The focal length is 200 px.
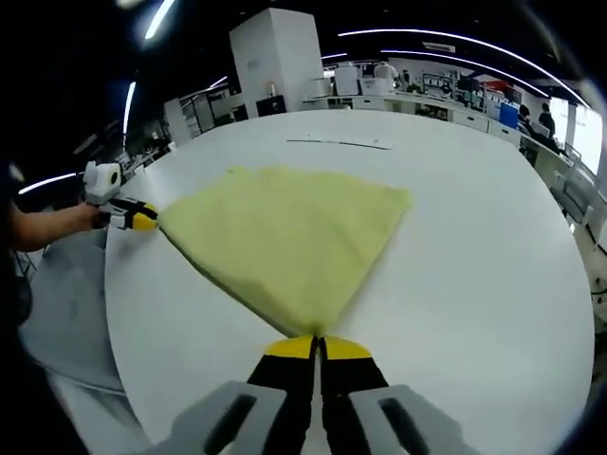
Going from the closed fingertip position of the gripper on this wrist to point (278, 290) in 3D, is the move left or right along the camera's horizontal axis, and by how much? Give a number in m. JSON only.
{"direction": "left", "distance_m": 0.039}

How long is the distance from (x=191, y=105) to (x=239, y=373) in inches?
270.39

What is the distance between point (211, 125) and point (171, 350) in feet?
22.06

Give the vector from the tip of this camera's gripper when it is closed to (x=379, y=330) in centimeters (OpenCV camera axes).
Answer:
(3.5, 0.6, -0.2)

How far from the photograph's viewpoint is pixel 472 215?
192 mm

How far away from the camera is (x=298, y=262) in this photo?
0.554 ft

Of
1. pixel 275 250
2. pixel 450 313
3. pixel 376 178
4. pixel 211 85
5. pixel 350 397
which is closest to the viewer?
pixel 350 397

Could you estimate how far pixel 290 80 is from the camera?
2045mm

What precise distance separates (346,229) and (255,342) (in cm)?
12.7

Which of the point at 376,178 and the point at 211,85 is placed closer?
the point at 376,178

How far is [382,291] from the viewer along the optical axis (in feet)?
0.48

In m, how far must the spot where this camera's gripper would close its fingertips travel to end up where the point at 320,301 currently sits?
0.02

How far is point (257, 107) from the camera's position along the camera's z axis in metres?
2.23

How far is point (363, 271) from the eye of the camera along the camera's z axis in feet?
0.51

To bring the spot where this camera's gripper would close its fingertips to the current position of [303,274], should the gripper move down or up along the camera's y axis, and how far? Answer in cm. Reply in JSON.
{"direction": "up", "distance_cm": 3.0}

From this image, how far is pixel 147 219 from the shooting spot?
26.4 cm

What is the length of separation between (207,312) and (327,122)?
2.355 feet

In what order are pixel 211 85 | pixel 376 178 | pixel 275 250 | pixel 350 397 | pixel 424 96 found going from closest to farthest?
1. pixel 350 397
2. pixel 275 250
3. pixel 376 178
4. pixel 424 96
5. pixel 211 85

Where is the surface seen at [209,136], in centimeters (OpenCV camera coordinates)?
(-72.5, -74.0, 111.2)

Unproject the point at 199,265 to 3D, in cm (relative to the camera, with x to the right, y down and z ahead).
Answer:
(-12.7, 2.5, 19.7)

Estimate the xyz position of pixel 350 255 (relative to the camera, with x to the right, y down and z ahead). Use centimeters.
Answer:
(3.1, 1.0, 16.5)

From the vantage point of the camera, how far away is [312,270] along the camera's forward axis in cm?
16.0

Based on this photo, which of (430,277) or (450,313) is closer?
(450,313)

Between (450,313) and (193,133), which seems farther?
(193,133)

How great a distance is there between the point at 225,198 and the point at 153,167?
122.4 cm

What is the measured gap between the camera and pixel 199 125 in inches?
180.95

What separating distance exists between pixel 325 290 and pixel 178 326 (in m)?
0.14
